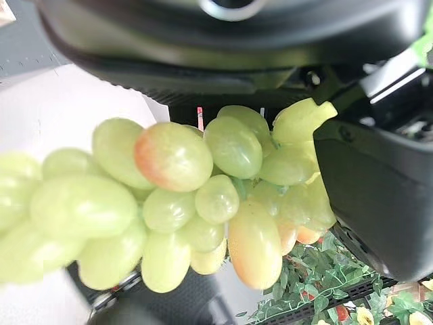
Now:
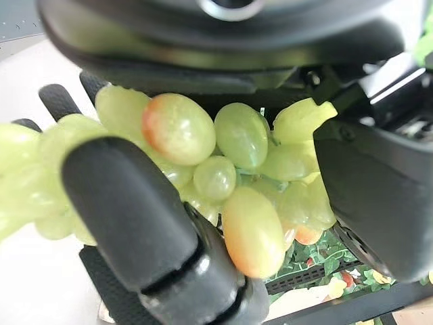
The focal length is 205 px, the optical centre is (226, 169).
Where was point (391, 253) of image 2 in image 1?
on the gripper
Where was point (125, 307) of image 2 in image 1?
out of view
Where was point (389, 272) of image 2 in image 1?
on the gripper
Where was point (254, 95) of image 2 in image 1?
on the gripper
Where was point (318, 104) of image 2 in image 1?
on the gripper
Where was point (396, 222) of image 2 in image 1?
on the gripper
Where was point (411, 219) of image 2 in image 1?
on the gripper
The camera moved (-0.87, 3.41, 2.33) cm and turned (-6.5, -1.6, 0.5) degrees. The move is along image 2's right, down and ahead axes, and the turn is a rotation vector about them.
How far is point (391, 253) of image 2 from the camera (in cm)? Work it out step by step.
Match in image 1: it moves with the camera, so can't triangulate
Depth ≈ 6.4 cm
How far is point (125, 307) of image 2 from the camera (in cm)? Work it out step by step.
Match in image 1: out of view, so can't triangulate
Depth ≈ 6.8 cm
